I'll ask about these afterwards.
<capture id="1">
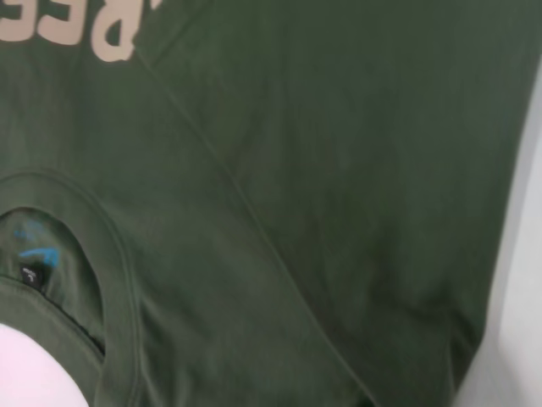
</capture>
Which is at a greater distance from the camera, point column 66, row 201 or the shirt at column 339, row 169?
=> point column 66, row 201
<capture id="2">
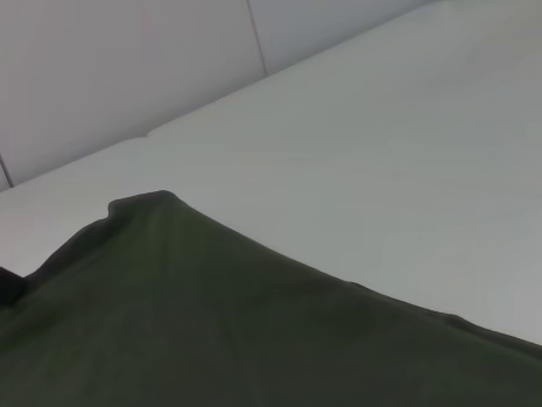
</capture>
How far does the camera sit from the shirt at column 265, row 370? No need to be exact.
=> 14 in
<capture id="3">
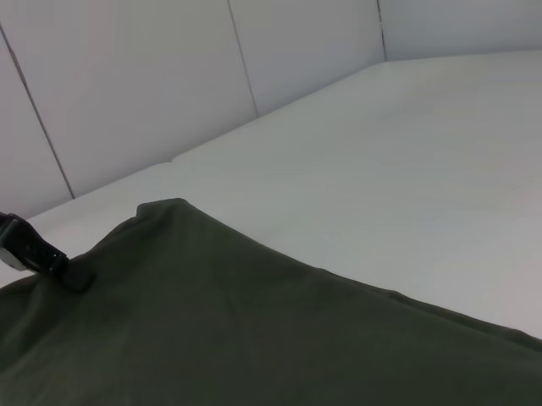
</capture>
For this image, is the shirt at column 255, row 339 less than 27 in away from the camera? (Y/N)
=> Y
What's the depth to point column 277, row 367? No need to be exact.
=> 13 in
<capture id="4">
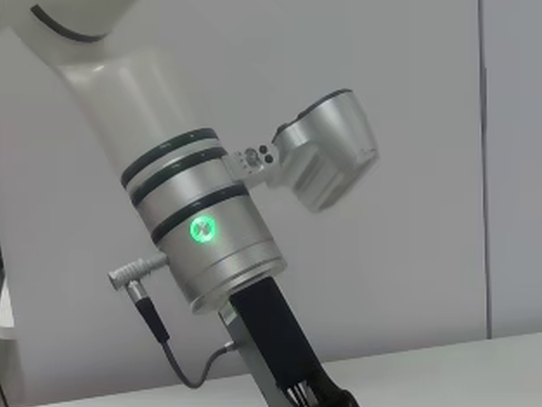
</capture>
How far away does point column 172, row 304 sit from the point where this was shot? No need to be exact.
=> 34 in
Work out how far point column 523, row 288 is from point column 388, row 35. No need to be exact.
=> 10 in
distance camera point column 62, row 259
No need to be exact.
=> 33 in
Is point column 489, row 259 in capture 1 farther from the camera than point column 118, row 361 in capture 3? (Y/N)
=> N
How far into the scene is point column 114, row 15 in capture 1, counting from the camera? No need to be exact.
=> 11 in
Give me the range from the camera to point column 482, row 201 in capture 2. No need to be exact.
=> 19 in
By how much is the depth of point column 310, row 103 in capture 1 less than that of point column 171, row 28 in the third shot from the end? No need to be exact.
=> 27 in
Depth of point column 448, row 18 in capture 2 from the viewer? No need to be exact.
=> 41 in
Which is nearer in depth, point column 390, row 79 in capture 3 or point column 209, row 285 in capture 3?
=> point column 209, row 285 in capture 3
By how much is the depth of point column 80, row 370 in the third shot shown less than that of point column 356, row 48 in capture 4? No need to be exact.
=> 18 in
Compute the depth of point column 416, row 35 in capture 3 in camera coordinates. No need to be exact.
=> 43 in
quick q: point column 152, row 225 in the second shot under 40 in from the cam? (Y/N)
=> Y
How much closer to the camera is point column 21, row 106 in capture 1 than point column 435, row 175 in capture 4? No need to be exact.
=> 22 in
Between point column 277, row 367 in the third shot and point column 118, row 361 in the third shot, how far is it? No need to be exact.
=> 5 in
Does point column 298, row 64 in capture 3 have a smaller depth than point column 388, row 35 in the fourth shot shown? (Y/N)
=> N
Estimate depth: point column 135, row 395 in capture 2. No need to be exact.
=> 15 in
